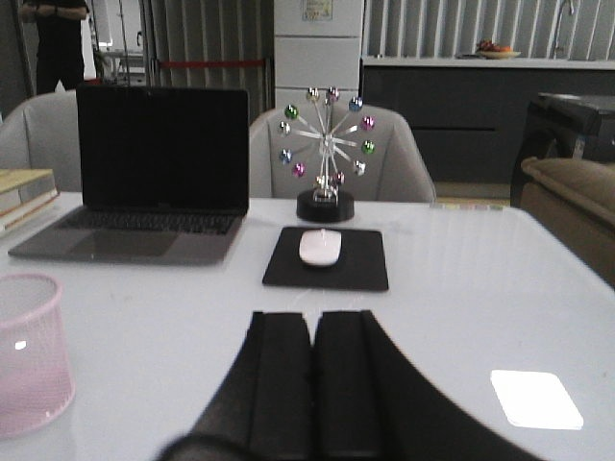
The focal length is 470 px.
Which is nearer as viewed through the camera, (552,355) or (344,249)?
(552,355)

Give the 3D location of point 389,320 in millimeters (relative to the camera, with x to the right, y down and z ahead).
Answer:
(96, 113, 531)

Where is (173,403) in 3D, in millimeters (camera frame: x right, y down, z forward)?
(-112, 158, 408)

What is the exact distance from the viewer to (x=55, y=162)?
1.200 metres

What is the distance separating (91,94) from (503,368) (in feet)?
2.434

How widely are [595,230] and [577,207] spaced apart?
0.109 metres

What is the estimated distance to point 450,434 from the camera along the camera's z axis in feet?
0.245

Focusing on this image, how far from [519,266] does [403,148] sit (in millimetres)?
401

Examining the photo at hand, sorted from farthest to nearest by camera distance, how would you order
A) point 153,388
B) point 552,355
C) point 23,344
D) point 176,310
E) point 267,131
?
point 267,131 > point 176,310 > point 552,355 > point 153,388 > point 23,344

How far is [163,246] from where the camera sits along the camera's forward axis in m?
0.685

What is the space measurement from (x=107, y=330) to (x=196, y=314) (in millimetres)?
93

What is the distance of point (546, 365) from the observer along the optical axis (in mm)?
460

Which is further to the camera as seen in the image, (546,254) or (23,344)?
(546,254)

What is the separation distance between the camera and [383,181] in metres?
1.017

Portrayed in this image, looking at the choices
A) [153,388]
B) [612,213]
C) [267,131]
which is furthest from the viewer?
[612,213]

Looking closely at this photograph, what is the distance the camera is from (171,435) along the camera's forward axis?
0.375m

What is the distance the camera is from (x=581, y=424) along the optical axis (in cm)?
38.9

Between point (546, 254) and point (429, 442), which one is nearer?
point (429, 442)

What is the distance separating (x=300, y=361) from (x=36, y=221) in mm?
835

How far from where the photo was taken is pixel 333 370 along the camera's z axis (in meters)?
0.096

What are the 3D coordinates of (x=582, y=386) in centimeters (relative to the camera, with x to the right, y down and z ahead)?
(25.2, 15.1, 43.1)

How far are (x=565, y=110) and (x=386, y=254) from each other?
149.4 cm

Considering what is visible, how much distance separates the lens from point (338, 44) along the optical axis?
9.960 feet
